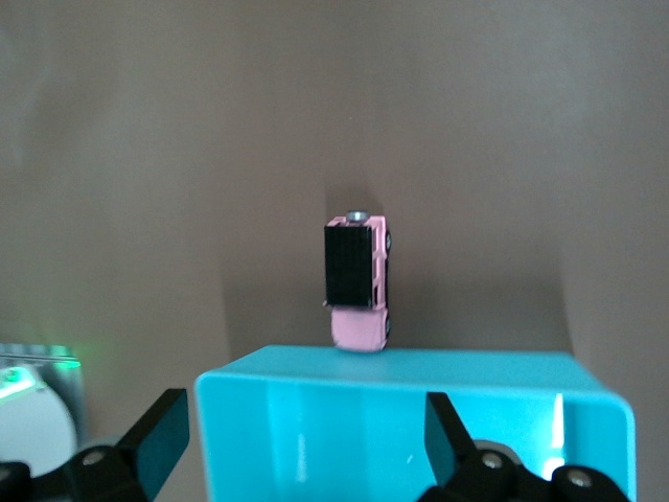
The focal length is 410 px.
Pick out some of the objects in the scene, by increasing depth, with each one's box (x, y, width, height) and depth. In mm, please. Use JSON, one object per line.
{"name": "pink toy car", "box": [324, 210, 68, 141], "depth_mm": 342}
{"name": "blue plastic bin", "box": [195, 346, 441, 156], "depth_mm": 435}

